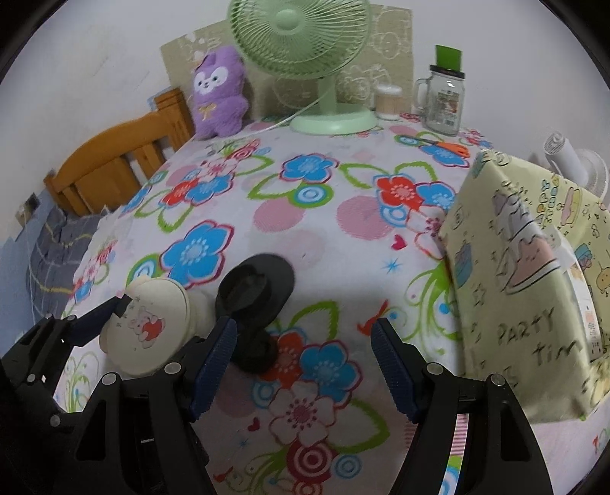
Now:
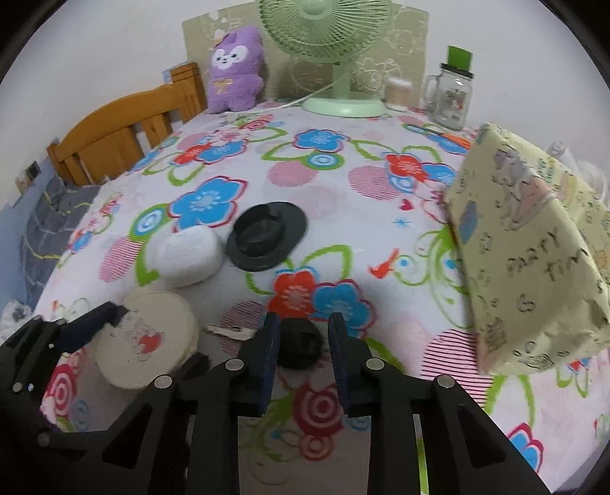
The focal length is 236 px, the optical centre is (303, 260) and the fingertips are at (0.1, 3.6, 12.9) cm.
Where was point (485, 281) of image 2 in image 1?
[476, 336]
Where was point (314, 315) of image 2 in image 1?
[301, 377]
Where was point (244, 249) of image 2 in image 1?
[231, 314]
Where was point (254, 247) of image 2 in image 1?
[241, 310]
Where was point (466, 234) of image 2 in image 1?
[460, 277]
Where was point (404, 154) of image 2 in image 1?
[397, 175]
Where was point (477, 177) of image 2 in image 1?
[473, 217]
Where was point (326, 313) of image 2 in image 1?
[312, 376]
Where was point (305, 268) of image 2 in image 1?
[292, 329]
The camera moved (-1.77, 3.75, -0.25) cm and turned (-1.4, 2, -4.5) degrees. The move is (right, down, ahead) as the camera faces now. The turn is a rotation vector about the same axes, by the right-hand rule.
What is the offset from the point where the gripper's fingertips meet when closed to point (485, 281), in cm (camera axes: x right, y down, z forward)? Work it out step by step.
Same point in image 1: (476, 336)
Lens distortion: too large to triangulate
Estimated depth ~ 11.3 cm
Right of the camera ~ 11.3 cm
Down from the camera ~ 1.3 cm
Offset = (right, down, depth) - fingertips = (11.3, 1.3, 11.3) - (0.1, 3.6, 12.9) = (11.2, -2.3, -1.6) cm
Is that point where the fingertips would close? no
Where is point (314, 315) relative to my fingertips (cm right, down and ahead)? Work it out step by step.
Same point in image 1: (301, 377)
Lens distortion: too large to triangulate
Estimated depth ~ 14.0 cm
Right of the camera = (x - centre x) * depth / focal length = (314 - 303) * 14.0 / 236 = 0.7 cm
Down from the camera = (y - centre y) * depth / focal length = (315 - 260) * 14.0 / 236 = 3.3 cm
Offset = (right, down, depth) - fingertips = (0.7, 3.3, 14.0) - (0.1, 3.6, 12.9) = (0.6, -0.3, 1.1) cm
Is that point where the fingertips would close? maybe
